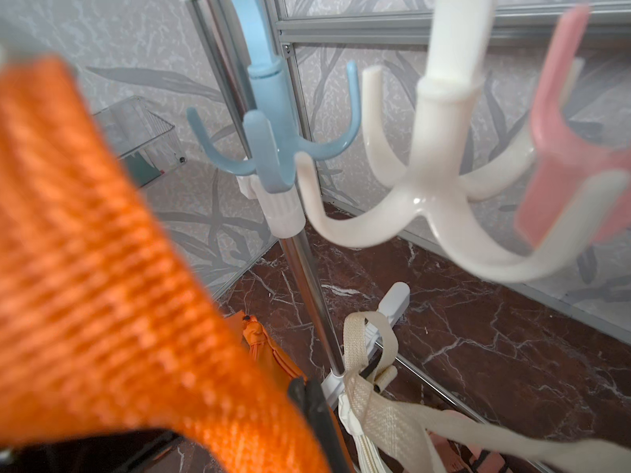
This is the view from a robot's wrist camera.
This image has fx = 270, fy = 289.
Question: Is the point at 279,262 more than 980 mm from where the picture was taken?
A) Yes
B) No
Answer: B

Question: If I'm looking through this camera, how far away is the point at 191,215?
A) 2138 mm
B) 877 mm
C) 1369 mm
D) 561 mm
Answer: D

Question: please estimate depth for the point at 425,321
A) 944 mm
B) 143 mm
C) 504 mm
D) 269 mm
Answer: C

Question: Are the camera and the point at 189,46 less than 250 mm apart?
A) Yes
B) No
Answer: B

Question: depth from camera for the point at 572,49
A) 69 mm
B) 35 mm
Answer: A

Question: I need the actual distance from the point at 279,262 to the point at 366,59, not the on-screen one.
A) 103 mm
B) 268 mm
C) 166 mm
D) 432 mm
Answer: D

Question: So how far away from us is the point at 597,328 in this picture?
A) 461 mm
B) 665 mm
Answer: A

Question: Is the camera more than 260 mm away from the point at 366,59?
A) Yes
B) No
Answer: A

